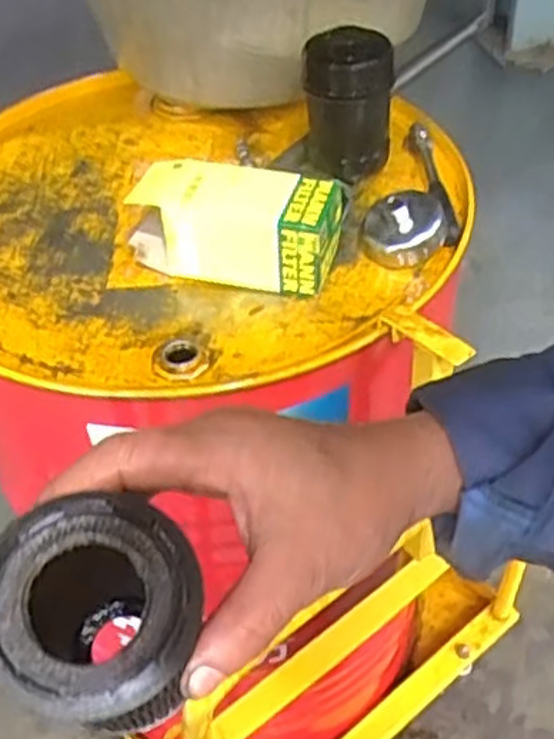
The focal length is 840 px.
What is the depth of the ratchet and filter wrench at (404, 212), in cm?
84.3
